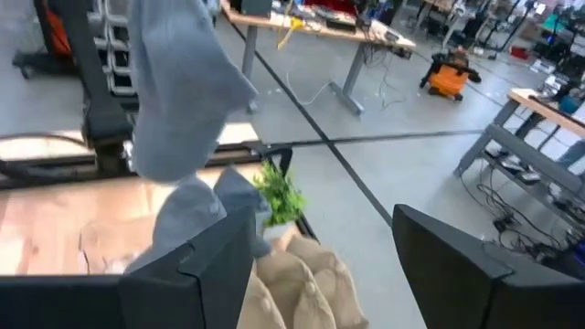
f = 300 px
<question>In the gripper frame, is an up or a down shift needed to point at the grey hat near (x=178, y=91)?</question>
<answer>up</answer>
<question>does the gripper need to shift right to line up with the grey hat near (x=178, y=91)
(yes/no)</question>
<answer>no</answer>
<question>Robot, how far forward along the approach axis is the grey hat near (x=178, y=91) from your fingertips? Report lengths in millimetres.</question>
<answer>around 158 mm</answer>
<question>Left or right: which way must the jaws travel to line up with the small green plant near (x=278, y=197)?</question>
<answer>left</answer>
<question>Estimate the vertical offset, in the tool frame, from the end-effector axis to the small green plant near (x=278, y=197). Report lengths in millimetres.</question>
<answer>down: 193 mm</answer>
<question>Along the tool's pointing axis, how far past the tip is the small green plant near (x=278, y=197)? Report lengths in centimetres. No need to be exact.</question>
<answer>around 40 cm</answer>
